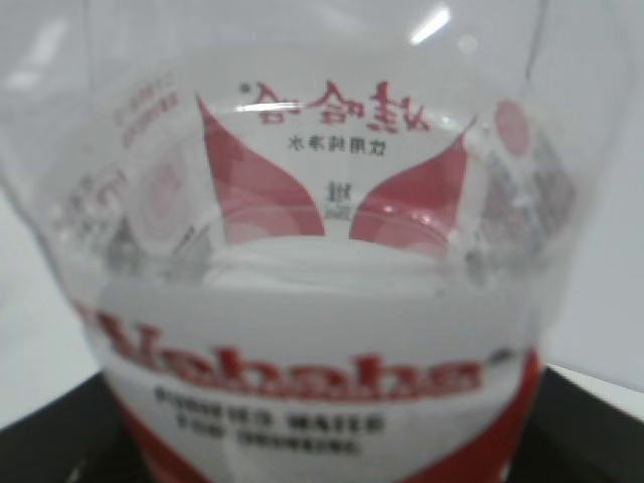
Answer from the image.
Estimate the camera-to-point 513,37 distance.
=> 0.336 m
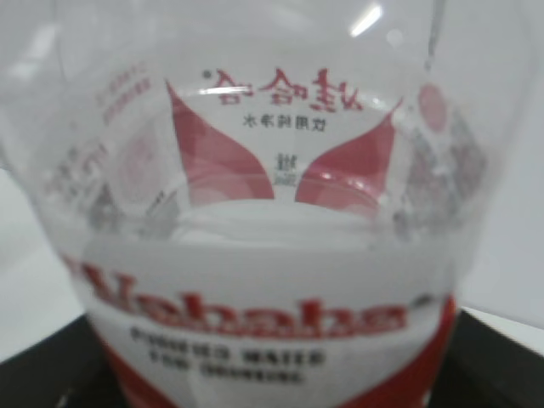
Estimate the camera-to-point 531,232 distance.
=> 0.344 m
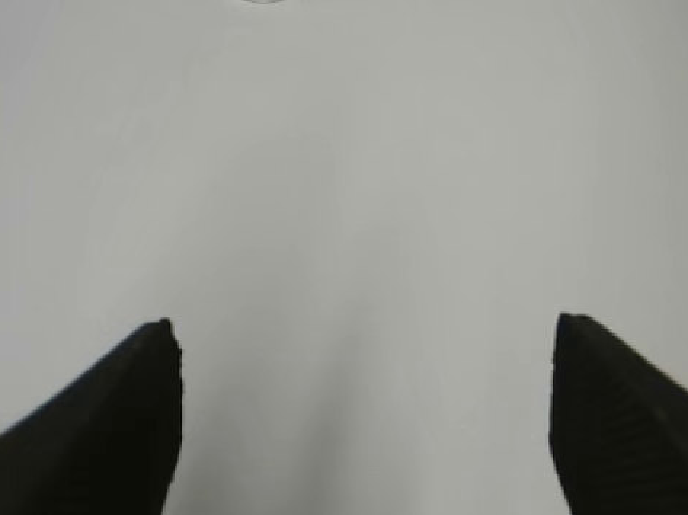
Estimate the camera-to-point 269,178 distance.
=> 0.410 m
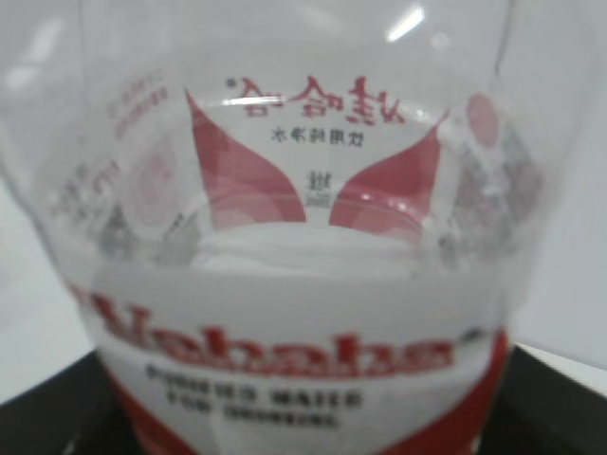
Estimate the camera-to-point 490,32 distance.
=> 0.340 m
